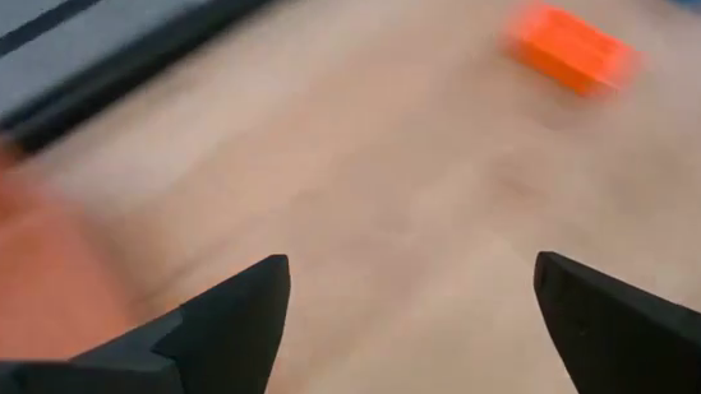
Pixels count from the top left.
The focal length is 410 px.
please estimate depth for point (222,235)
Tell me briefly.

That's 23.7 cm.

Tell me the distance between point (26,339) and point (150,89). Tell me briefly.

Roughly 15.4 cm.

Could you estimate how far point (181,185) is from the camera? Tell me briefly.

Roughly 24.7 cm.

